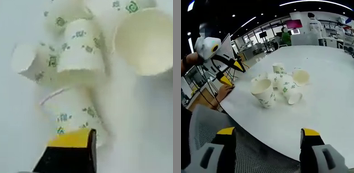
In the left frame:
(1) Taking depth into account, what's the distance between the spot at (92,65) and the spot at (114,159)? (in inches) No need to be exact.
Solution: Just about 5 in.
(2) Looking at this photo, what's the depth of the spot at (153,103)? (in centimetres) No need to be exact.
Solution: That's 25 cm.
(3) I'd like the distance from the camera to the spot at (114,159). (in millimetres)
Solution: It's roughly 261 mm from the lens.
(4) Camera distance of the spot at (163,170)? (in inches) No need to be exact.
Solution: It's roughly 9 in from the lens.
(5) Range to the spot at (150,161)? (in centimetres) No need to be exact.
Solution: I'd say 24 cm.
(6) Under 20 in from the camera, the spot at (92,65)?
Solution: yes
